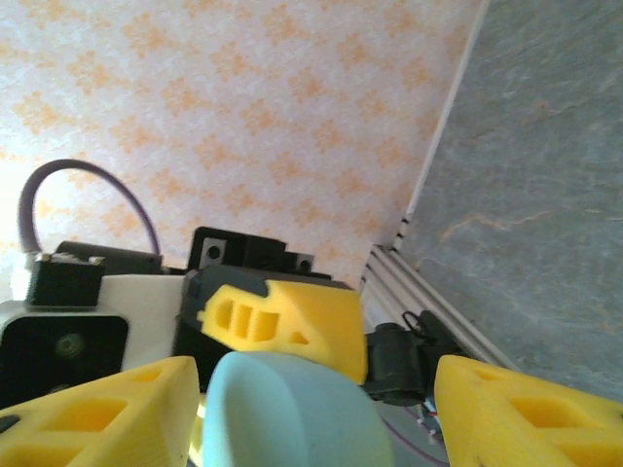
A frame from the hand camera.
Would you say the pale mint oval case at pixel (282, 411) is less than 3 centimetres from the gripper's fingertips? True or false?
Answer:
true
